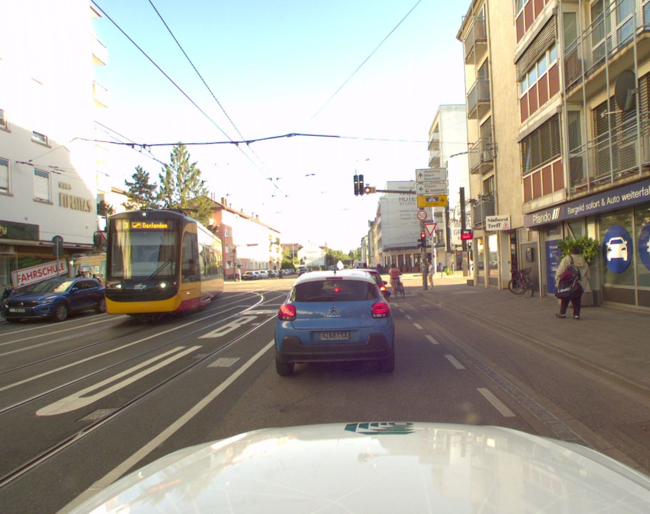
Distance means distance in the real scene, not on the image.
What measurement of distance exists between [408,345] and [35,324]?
14.2 m

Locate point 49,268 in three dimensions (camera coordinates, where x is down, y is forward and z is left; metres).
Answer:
(0.61, 24.48, 14.48)

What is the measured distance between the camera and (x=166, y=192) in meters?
64.4

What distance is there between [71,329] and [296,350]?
10.5 metres

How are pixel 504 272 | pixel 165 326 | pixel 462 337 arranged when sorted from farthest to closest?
pixel 504 272 > pixel 165 326 > pixel 462 337

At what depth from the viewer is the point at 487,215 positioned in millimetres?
18383

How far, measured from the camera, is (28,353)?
29.8 feet

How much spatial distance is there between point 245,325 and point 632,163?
10.1 m

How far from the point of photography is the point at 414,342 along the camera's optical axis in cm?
821

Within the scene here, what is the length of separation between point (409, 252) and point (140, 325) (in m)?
60.4

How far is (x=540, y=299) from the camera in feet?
42.7

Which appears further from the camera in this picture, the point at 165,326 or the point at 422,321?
the point at 165,326

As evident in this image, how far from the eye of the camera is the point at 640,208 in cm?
1005

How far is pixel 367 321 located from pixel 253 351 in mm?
3088

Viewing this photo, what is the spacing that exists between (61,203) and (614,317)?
24771 mm

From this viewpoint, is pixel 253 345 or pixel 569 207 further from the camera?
pixel 569 207

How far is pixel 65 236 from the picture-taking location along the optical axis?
76.9ft

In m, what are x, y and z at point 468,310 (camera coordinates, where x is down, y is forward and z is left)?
(1.55, 11.91, -4.31)

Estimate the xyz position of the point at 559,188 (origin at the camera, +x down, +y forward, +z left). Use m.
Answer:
(-1.95, 11.37, -6.82)

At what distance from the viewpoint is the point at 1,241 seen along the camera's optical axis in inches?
769

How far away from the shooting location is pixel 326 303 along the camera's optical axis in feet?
18.9

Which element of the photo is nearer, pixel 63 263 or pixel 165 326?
pixel 165 326

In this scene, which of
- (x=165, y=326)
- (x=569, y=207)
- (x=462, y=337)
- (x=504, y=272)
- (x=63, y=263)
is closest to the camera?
(x=462, y=337)
